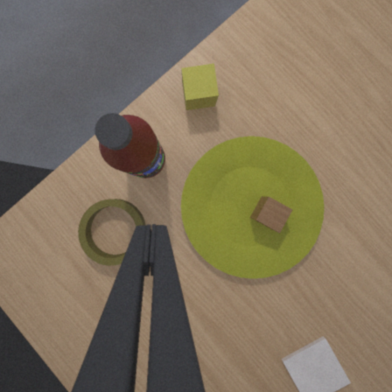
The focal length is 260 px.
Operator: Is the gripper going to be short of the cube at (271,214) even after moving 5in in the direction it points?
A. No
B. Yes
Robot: B
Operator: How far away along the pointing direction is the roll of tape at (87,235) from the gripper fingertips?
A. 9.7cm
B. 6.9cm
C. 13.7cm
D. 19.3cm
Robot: D
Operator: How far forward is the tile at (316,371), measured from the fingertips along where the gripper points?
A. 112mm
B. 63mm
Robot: B
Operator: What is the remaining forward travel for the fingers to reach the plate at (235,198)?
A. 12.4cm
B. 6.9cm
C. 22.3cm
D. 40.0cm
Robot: C
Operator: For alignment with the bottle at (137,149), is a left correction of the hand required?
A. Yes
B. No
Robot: A
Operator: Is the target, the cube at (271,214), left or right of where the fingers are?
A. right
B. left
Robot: A
